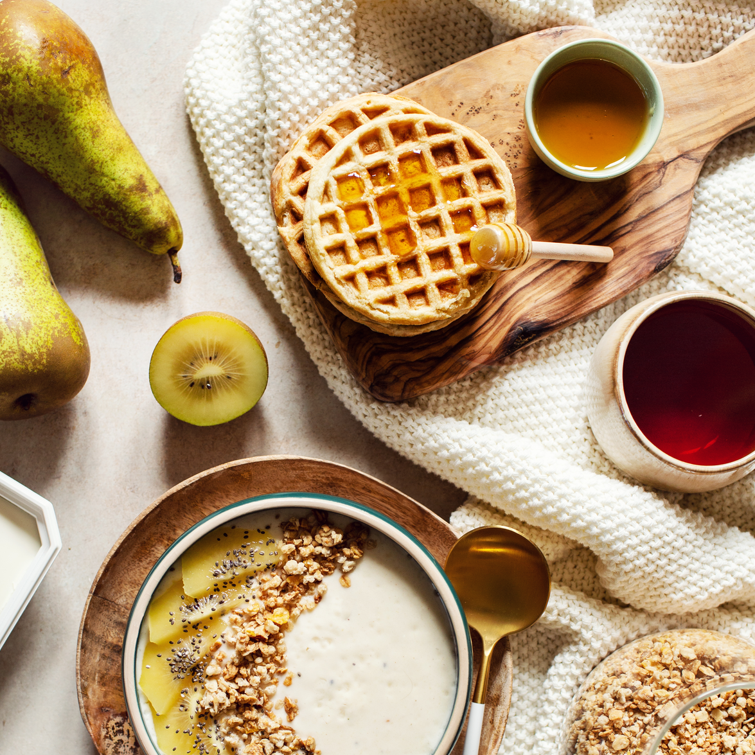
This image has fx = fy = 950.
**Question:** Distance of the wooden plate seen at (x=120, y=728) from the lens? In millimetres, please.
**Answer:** 409 millimetres

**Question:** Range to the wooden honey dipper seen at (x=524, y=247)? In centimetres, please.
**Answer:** 37.0 centimetres

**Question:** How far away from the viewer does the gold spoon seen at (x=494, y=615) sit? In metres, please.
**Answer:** 0.405 metres

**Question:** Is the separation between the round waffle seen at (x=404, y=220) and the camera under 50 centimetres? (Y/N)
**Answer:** Y

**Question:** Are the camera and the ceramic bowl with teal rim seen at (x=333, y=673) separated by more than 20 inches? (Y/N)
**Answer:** N

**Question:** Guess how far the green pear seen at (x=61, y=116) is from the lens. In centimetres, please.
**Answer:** 40.5 centimetres

